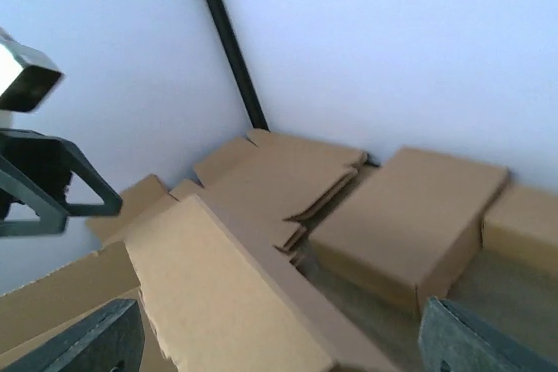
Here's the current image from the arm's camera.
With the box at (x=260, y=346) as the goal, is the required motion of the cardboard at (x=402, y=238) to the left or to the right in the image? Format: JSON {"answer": "left"}
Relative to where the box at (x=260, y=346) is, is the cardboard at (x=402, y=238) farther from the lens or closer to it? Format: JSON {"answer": "farther"}
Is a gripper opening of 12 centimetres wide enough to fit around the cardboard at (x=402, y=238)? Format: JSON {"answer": false}
